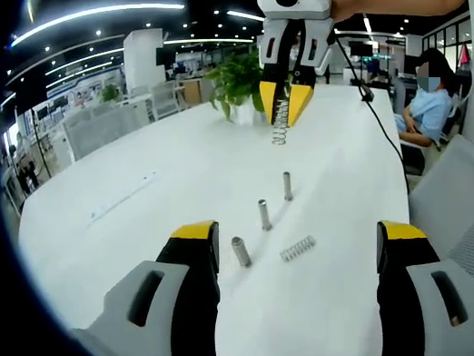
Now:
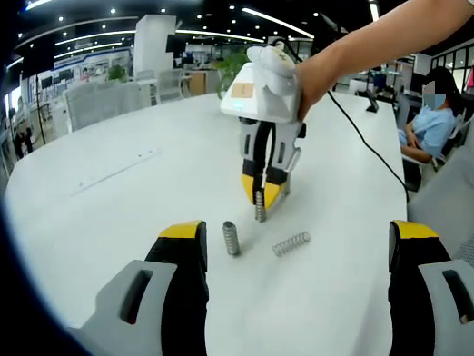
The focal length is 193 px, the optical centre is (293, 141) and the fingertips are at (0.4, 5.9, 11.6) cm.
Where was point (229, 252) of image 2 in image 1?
[240, 263]
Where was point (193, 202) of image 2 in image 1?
[204, 219]
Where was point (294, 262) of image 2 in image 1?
[301, 266]
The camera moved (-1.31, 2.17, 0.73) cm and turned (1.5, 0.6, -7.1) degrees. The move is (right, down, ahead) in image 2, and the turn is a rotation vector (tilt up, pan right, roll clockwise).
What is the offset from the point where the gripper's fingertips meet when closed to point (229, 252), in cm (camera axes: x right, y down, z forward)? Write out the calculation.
In image 1: (240, 263)
Lens distortion: too large to triangulate
Depth by eye ≈ 20.5 cm
Right of the camera ≈ -8.2 cm
Down from the camera ≈ 14.1 cm
From the fingertips = (right, down, depth) - fingertips = (-8.2, 14.1, 20.5) - (0.4, 5.9, 11.6) = (-8.6, 8.2, 8.9) cm
If I closed now, would that point be between the fingertips? no
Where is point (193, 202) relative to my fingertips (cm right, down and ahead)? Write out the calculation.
In image 1: (204, 219)
Lens distortion: too large to triangulate
Depth by eye ≈ 28.4 cm
Right of the camera ≈ -17.0 cm
Down from the camera ≈ 10.4 cm
From the fingertips = (right, down, depth) - fingertips = (-17.0, 10.4, 28.4) - (0.4, 5.9, 11.6) = (-17.4, 4.5, 16.8) cm
If I closed now, would that point be between the fingertips? no
